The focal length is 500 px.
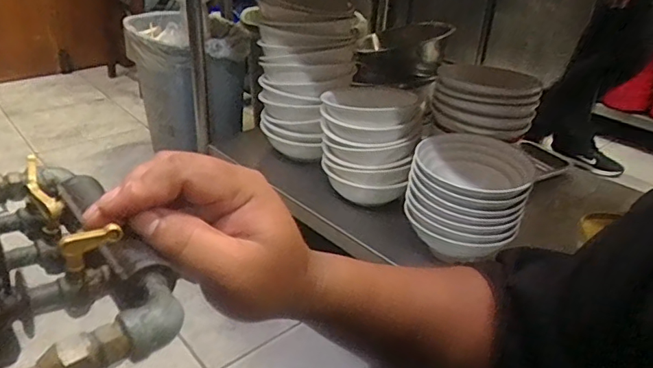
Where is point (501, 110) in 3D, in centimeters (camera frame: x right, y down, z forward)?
(34.8, -14.5, 100.1)

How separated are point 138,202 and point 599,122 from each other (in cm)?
206.9

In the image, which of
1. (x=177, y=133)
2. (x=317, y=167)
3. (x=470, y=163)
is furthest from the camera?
(x=177, y=133)

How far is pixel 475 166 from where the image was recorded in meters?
1.038

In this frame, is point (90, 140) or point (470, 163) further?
point (90, 140)

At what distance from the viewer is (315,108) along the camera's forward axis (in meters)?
1.219

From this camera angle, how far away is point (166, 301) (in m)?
0.219

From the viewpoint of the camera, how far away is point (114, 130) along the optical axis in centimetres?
198.6

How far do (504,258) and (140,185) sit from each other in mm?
320

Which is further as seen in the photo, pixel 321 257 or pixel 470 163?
pixel 470 163

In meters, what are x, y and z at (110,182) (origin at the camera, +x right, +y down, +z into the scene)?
(-0.759, -0.006, 1.771)

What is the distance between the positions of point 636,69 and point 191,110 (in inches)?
57.90

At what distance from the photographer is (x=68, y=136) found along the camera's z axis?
1.929 meters

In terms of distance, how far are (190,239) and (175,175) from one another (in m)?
0.032

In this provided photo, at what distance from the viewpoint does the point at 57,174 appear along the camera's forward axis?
307mm

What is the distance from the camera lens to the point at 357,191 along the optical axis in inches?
45.78

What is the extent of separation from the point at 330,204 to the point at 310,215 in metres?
0.054

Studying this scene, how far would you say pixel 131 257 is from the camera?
0.776 feet

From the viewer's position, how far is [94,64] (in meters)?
2.545

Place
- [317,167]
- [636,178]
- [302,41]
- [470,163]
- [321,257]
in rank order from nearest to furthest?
[321,257] → [470,163] → [302,41] → [317,167] → [636,178]

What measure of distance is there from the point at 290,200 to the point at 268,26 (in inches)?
16.85

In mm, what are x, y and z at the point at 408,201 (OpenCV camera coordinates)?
(159, 34, 977)

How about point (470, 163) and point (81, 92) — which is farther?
point (81, 92)
